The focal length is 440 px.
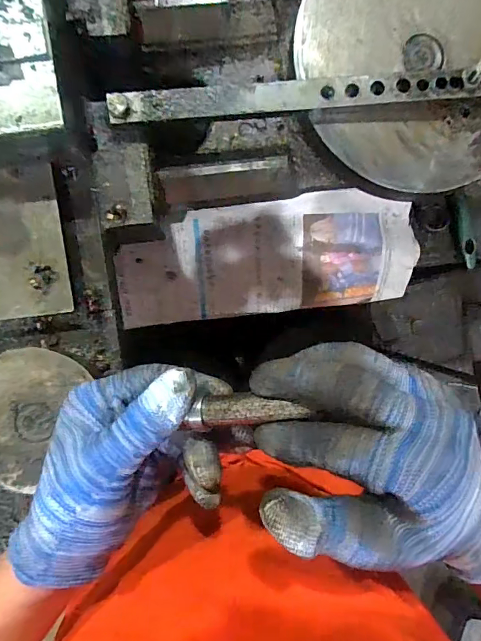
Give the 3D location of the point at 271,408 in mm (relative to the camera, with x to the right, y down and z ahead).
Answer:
(15, 42, 201)

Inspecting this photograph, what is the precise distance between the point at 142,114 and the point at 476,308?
109.7cm

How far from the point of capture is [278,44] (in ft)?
1.213

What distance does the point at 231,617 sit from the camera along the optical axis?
226 millimetres

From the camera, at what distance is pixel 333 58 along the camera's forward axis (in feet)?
1.101

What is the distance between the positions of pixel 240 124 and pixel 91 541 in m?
0.323

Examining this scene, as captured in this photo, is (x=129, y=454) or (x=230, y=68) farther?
(x=230, y=68)

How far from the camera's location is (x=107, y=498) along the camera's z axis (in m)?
0.199

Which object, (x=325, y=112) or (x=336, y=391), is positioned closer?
(x=336, y=391)

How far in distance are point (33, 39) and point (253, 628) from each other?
351mm

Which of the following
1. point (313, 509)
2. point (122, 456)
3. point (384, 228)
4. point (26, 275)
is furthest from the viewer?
point (384, 228)

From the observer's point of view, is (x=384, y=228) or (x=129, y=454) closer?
(x=129, y=454)

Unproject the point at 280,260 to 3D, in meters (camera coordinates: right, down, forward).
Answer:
(0.042, -0.059, 0.456)

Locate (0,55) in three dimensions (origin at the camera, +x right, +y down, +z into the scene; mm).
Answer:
(-136, -148, 273)

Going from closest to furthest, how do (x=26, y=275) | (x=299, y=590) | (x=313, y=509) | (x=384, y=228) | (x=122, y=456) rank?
(x=313, y=509) < (x=122, y=456) < (x=299, y=590) < (x=26, y=275) < (x=384, y=228)

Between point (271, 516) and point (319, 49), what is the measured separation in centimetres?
32.3

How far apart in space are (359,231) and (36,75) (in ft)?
0.984

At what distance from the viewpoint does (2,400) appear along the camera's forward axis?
0.977 feet

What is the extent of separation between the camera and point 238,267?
1.490ft

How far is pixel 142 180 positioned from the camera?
33.0 cm

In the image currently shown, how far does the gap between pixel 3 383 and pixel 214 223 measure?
0.238 m

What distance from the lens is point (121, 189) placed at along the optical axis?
1.085ft

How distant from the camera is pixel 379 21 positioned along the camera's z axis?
337 millimetres
